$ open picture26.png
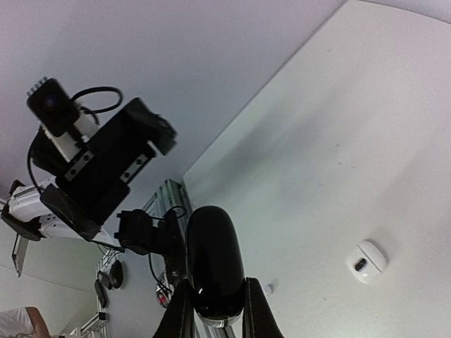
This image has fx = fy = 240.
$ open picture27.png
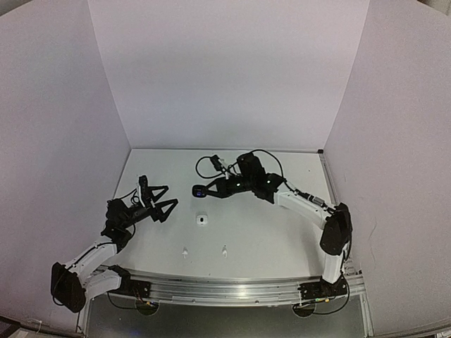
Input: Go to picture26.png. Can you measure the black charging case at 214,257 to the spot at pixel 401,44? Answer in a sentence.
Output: The distance is about 52.0 centimetres.
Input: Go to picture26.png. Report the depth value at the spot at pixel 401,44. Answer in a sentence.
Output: It's roughly 33.9 centimetres from the lens.
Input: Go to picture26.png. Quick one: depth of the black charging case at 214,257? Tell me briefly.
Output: 8.3 centimetres.
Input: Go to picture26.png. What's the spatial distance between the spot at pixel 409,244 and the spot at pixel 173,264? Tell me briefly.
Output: Straight line: 46.7 centimetres.
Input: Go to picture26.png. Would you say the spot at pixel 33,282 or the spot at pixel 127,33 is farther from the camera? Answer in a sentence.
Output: The spot at pixel 33,282 is the more distant one.
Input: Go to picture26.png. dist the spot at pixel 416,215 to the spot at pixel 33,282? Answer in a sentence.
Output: They're about 207.6 centimetres apart.
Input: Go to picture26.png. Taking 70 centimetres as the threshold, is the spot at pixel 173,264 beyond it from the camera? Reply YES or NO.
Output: NO
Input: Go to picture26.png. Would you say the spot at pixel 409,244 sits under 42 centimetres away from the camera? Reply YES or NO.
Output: YES
